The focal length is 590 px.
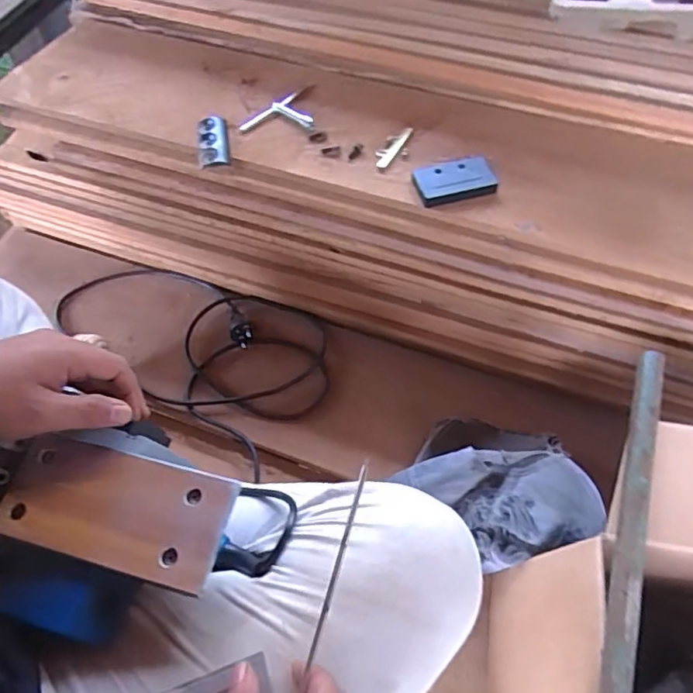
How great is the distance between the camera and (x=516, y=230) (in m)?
0.586

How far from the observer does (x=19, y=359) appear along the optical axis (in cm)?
37.4

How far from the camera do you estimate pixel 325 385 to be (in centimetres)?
73.5

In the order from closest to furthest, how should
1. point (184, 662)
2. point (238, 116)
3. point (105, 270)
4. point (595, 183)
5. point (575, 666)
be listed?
point (184, 662) < point (575, 666) < point (595, 183) < point (238, 116) < point (105, 270)

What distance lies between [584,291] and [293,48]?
0.467m

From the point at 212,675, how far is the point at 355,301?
0.462 meters

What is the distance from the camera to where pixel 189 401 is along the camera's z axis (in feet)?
2.344

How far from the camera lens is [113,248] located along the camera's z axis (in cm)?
84.2

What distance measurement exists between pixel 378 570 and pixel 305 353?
400 millimetres

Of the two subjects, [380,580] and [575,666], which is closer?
[380,580]

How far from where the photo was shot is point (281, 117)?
0.683 m

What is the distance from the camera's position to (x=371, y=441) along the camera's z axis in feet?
2.347

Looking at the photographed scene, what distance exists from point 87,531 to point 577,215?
0.525 metres

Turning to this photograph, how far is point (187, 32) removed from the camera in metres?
0.781

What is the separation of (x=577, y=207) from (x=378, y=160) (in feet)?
0.704

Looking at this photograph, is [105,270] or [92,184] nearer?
[92,184]

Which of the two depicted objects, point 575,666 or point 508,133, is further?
point 508,133

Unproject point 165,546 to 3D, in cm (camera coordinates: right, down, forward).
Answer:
(-11.7, 12.9, 37.8)

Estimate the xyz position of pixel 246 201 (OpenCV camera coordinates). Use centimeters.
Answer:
(-11.2, -16.2, 65.4)

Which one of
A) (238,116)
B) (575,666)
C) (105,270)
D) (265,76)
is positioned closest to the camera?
(575,666)

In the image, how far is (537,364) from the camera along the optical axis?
700 mm

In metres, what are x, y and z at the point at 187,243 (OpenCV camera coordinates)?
(-0.211, -0.137, 0.776)

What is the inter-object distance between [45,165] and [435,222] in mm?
542
